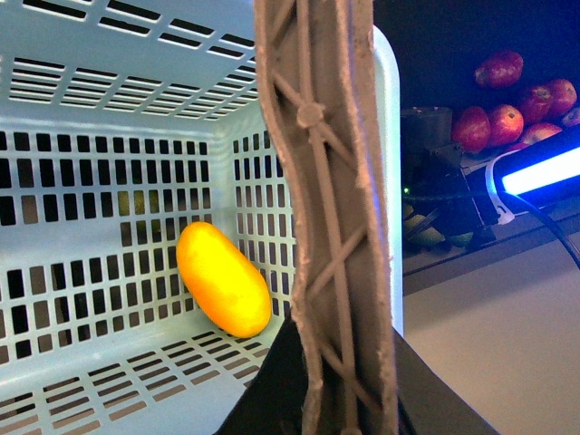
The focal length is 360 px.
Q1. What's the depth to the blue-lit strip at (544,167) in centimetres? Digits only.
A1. 36.3

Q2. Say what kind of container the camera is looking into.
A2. It is a pale plastic basket or crate with rows of slots in its sides.

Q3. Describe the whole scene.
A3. A rounded yellow-orange object lies in a pale plastic basket with slotted sides, and a brown ribbed gripper finger crosses the view in front of it. To the right, several reddish rounded objects sit in a dark area near a glowing blue-white light. A plain light-coloured surface fills the lower right.

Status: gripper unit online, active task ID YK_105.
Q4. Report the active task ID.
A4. YK_105

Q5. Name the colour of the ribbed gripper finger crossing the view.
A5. Brown

